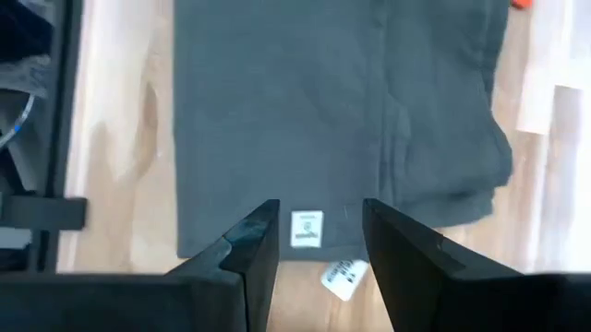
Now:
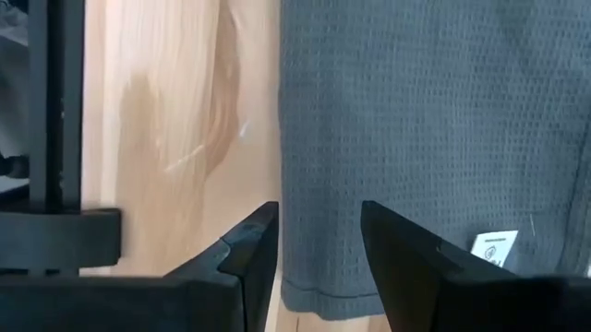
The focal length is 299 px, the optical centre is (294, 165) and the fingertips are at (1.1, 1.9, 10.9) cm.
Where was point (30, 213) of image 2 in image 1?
[35, 198]
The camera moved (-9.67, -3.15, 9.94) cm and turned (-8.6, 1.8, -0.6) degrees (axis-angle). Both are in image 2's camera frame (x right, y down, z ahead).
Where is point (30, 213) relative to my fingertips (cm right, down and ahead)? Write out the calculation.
Same point in image 1: (35, 198)
Lens distortion: small
With the camera's turn undone = (35, 198) rotated by (8.6, -1.8, 0.6) degrees = (19, 150)
Shift in y = 150 - 213 = -63 px
Pixels from centre = 150 - 165 = -15 px
Depth = (focal length · move down - pixels from centre · move ahead) / shift = (299 · (-3.15) - (-15) · 9.94) / (-63) = (-941.85 - (-149.1)) / (-63) = -792.75 / (-63) = 12.6 cm
Right of the camera ≈ -11.3 cm
Down from the camera ≈ 2.1 cm
From the fingertips = (right, down, depth) - fingertips = (-11.3, 2.1, 12.6) - (1.1, 1.9, 10.9) = (-12.4, 0.2, 1.7) cm
Between the fingers? no
